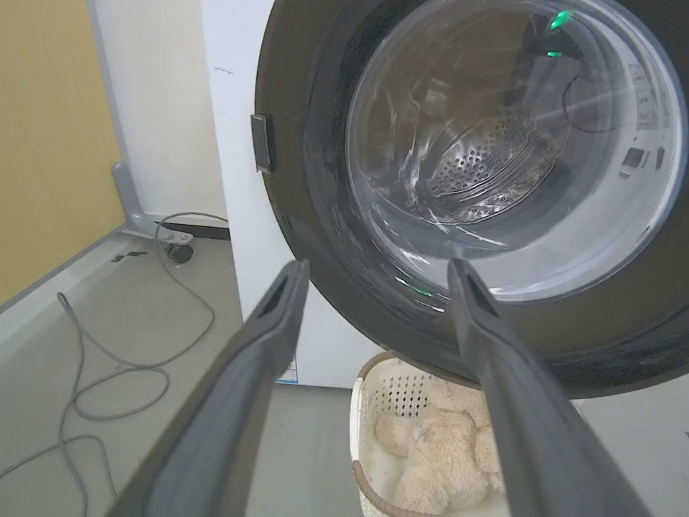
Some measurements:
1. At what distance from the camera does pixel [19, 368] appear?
Around 72.6 cm.
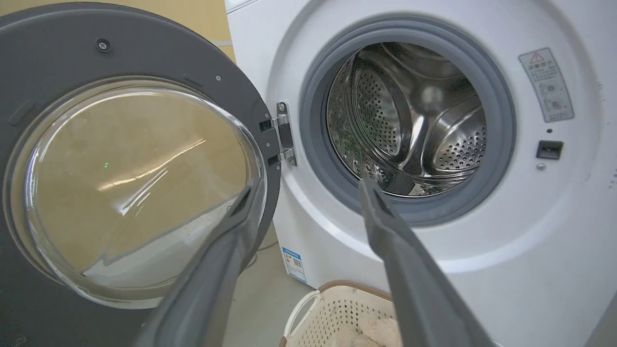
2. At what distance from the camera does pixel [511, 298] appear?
Around 33.2 cm.
